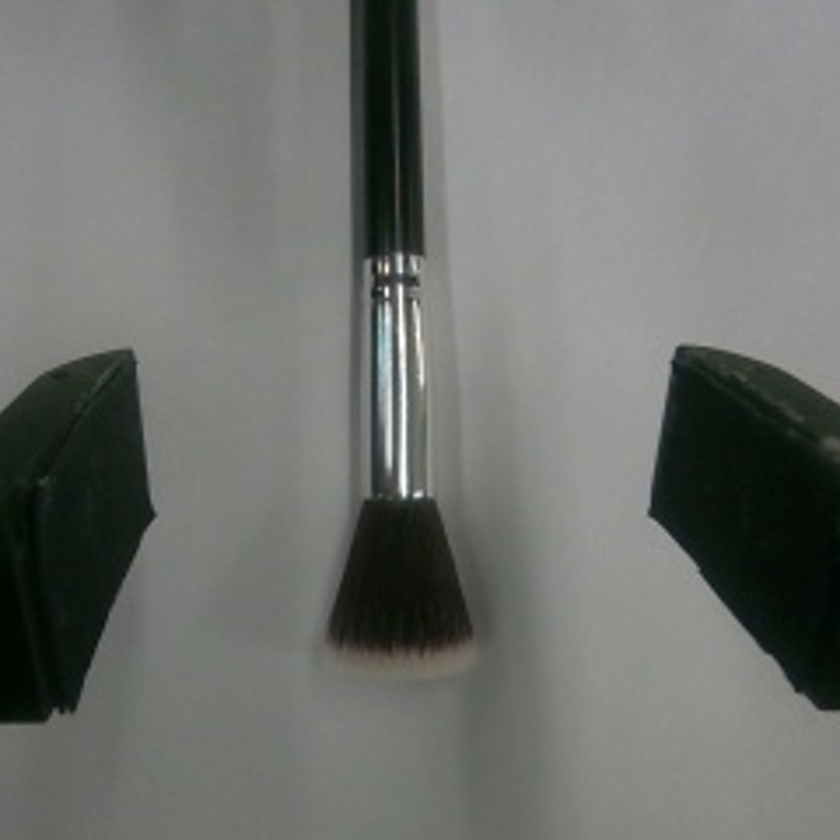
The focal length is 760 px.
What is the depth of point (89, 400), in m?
0.085
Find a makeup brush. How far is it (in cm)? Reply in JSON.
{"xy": [397, 617], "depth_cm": 13.0}
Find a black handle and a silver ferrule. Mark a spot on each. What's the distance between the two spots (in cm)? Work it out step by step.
Black handle: at (397, 229), depth ≈ 15.4 cm
Silver ferrule: at (397, 348), depth ≈ 15.4 cm
Offset across the image ≈ 2.4 cm
Depth offset = 15.4 − 15.4 = 0.0 cm
Distance = √(offset across the image² + depth offset²) = √(2.4² + 0.0²) = 2.4 cm
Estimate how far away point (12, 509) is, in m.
0.067
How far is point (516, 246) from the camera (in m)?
0.158
